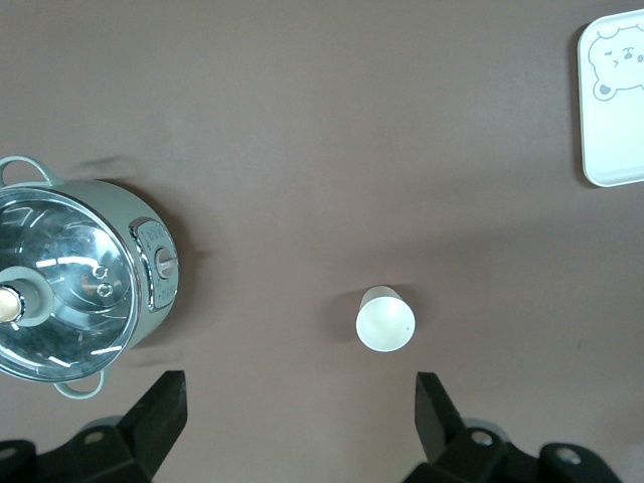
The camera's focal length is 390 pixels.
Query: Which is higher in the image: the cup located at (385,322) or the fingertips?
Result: The cup located at (385,322) is higher in the image.
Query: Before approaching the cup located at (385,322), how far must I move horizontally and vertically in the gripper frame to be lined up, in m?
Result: Shift 0.090 meters to the right and 0.071 meters down.
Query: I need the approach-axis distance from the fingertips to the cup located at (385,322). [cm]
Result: 35.0 centimeters ahead.
